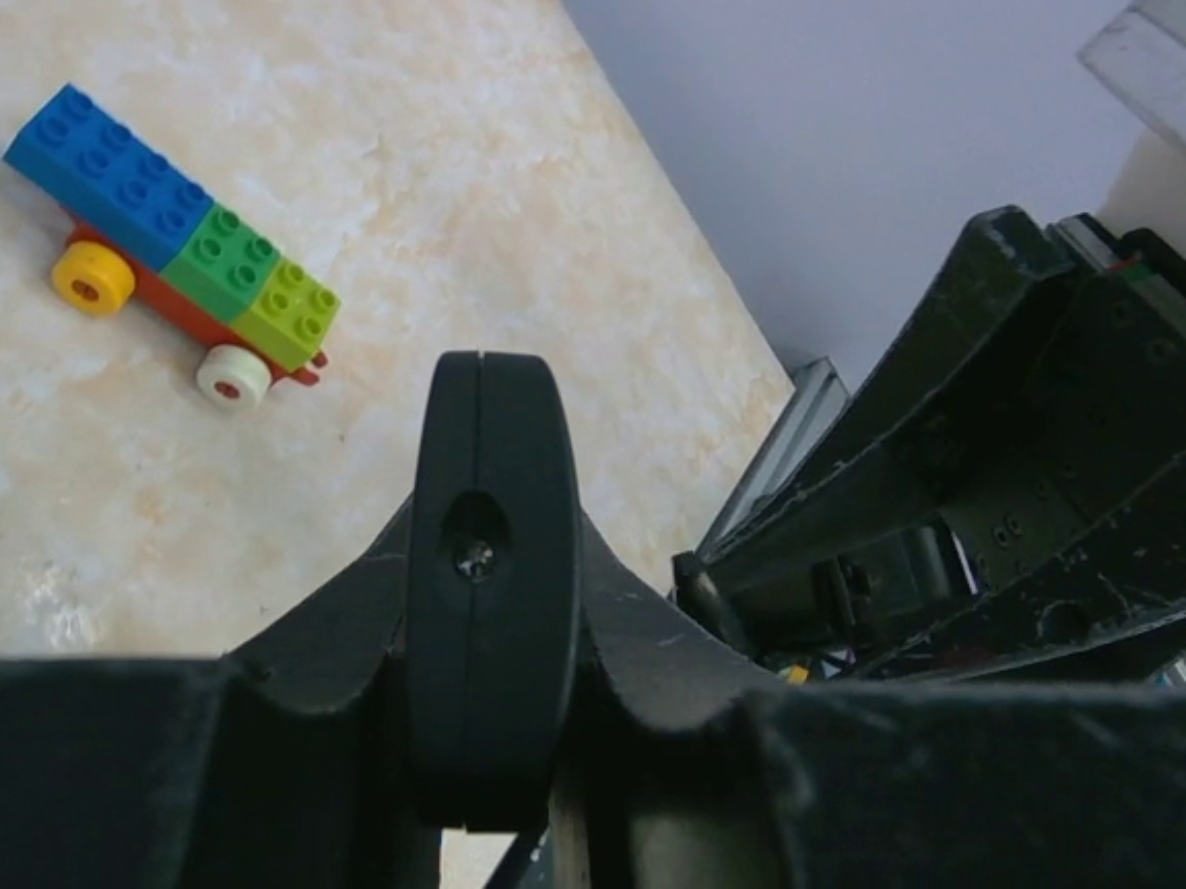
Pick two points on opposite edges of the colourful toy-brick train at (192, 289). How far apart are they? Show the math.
True span ≈ 13.9 cm
Opposite edges: (11, 146), (310, 383)
Apparent span = √((310 - 11)² + (383 - 146)²) = 382 px
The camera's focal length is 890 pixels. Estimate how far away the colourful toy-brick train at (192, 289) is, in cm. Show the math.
Distance from the camera = focal length × true span / apparent span = 890 × 13.9 / 382 = 32.4 cm
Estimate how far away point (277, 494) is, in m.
0.370
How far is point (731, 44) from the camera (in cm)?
70.9
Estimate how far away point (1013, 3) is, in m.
0.602
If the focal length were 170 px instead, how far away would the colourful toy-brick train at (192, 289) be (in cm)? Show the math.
Distance from the camera = focal length × true span / apparent span = 170 × 13.9 / 382 = 6.2 cm
